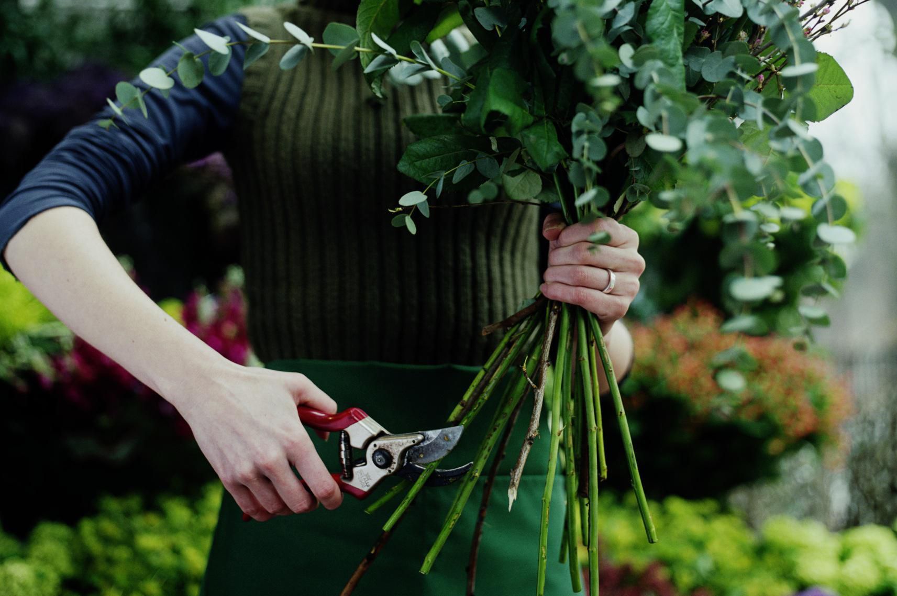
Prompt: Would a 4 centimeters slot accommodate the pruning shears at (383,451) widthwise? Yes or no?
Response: no

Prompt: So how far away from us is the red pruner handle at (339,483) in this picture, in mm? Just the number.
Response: 842

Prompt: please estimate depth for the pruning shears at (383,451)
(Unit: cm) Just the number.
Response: 84

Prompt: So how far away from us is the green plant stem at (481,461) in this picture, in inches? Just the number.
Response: 32

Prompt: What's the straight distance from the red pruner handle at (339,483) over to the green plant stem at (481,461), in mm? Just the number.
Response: 117

